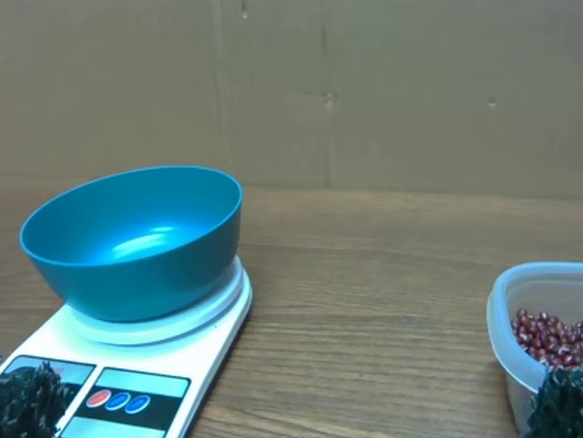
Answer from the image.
Q1. Relative to the white scale at x=142, y=366, is steering to the left a move away from or toward it?
A1. Toward

Q2. If you had to point to where the red button at x=101, y=396 isn't, would you point right or left of centre?
A2. Right

